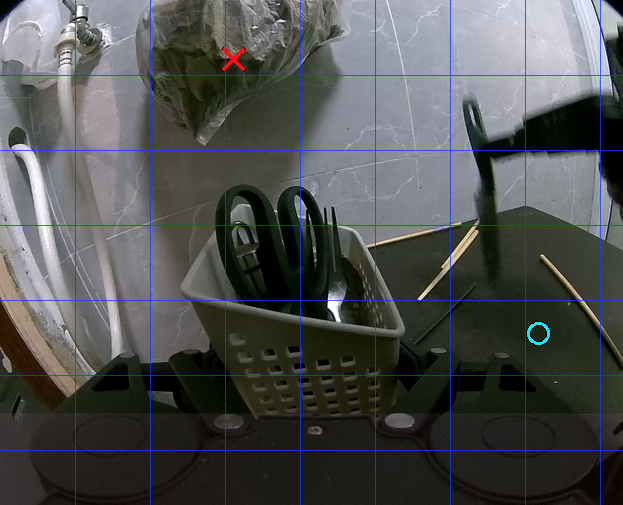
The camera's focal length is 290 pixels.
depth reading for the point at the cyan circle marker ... 23.9 centimeters
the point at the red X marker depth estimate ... 21.0 centimeters
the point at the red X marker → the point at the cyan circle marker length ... 41.2 centimeters
